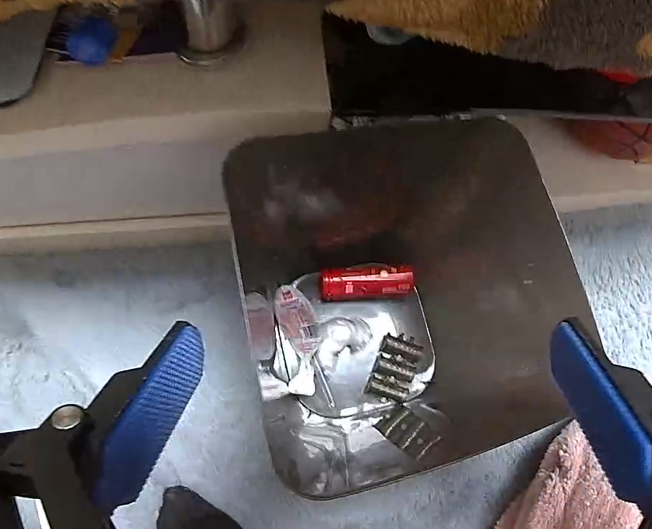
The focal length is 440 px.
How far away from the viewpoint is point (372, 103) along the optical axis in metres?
0.274

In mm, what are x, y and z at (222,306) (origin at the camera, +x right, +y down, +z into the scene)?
(-105, 45, 443)

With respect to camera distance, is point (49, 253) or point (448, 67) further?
point (49, 253)

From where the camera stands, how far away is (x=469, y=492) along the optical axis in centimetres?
41.2

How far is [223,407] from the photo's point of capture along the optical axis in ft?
1.365

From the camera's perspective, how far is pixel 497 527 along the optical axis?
0.385m

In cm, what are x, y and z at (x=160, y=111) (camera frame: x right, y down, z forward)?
(-10.5, -9.0, 24.8)

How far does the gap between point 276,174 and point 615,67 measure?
0.682 feet

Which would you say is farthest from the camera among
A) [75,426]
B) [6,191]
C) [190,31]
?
[6,191]

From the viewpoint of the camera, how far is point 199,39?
0.247m

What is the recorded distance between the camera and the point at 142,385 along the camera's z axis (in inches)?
3.40

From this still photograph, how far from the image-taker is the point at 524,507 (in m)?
0.367

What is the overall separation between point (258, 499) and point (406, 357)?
0.207 metres

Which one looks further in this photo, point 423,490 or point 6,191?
point 423,490

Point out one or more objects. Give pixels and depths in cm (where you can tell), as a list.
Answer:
- red can (368,281): 43.2 cm
- metal bin (492,242)

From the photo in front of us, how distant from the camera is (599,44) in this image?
0.175 metres

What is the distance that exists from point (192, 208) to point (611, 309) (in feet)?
1.678

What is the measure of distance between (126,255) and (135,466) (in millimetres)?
407
